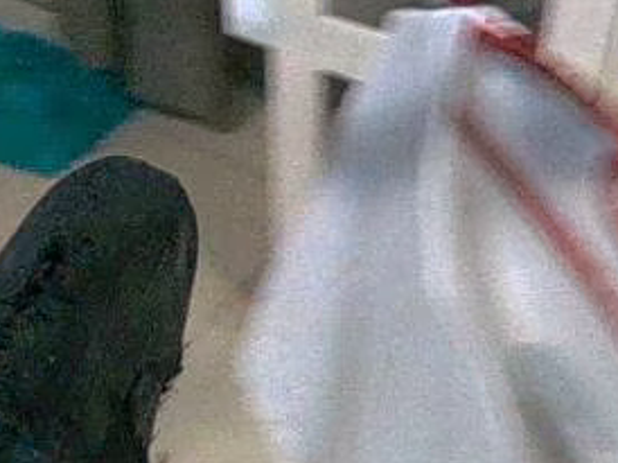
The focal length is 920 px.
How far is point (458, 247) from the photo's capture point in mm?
246

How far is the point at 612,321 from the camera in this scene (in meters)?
0.218

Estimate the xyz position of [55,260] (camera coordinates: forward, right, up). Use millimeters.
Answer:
(80, -21, -2)

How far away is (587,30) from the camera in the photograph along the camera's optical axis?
701 mm

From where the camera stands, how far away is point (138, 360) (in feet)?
0.283

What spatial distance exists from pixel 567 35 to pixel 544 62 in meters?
0.521

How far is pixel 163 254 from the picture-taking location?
0.093m

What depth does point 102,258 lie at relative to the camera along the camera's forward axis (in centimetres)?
8.2

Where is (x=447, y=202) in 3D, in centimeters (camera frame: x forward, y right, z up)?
(24.8, 3.8, 0.8)

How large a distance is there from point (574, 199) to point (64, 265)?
0.570ft

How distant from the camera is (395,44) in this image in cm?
28.5

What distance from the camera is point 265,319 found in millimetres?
436

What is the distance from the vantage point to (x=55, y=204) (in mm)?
90

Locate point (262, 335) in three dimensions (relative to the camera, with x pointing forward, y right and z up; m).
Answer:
(0.442, -0.020, -0.048)
